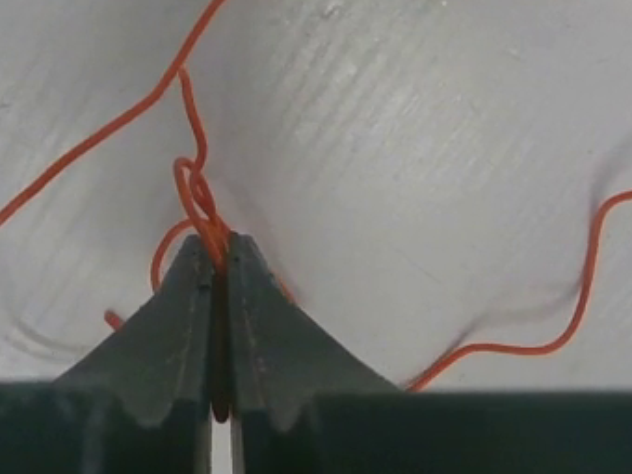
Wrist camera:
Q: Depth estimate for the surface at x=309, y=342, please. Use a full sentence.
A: Looking through the camera, the surface at x=309, y=342 is about 92 mm away.
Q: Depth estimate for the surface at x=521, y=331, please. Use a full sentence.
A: Looking through the camera, the surface at x=521, y=331 is about 193 mm away.
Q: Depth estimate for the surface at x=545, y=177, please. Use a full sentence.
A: Looking through the camera, the surface at x=545, y=177 is about 176 mm away.
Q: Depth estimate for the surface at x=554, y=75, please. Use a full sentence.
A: Looking through the camera, the surface at x=554, y=75 is about 166 mm away.
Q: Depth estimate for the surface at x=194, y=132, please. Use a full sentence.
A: Looking through the camera, the surface at x=194, y=132 is about 157 mm away.
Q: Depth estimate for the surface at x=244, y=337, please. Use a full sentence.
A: Looking through the camera, the surface at x=244, y=337 is about 93 mm away.
